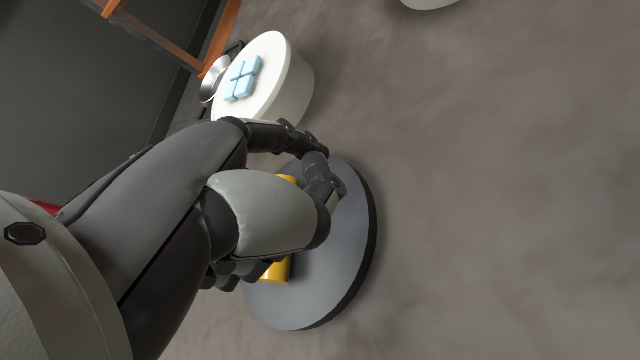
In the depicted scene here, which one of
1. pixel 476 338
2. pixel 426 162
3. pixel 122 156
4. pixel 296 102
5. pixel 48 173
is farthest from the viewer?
pixel 122 156

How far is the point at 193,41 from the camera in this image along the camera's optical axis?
3.188 metres

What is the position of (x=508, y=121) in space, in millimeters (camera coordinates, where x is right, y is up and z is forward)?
(141, 44, 236)

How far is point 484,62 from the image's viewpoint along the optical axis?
0.267 metres

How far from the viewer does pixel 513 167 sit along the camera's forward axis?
0.223 meters

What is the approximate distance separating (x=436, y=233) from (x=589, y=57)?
0.520 feet

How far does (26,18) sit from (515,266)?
133.02 inches

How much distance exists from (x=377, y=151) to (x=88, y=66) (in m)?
3.168

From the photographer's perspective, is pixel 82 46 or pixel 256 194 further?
pixel 82 46

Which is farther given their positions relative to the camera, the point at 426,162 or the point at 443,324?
the point at 426,162

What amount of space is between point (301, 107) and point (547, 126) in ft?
0.863

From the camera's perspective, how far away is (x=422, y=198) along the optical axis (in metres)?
0.260

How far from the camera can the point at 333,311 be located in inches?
10.42

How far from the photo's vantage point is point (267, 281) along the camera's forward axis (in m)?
0.295

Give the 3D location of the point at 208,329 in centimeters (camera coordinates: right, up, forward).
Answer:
(-13.4, -17.9, 38.1)

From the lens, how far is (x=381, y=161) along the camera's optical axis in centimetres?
30.1

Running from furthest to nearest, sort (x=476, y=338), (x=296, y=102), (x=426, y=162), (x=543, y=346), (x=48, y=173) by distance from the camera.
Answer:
(x=48, y=173)
(x=296, y=102)
(x=426, y=162)
(x=476, y=338)
(x=543, y=346)

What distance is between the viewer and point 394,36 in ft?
1.151

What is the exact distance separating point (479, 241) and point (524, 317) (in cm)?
5.1

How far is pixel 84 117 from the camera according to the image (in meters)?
2.600

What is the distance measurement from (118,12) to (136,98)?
61.71 inches

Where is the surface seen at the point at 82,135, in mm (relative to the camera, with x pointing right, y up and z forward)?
(-1941, 364, 2591)

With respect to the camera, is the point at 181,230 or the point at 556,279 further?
the point at 556,279
